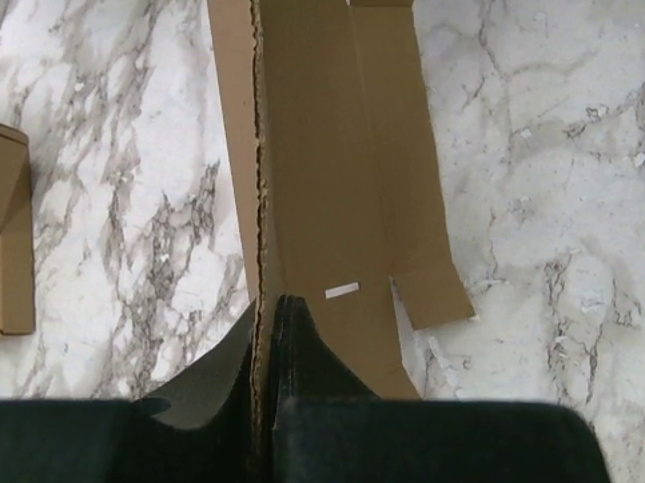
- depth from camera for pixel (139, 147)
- ~18.1 in.
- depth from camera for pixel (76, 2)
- ~20.3 in.
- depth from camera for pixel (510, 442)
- ~1.3 in.
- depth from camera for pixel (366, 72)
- ~12.4 in.
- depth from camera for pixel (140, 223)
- ~17.5 in.
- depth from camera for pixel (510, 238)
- ~13.5 in.
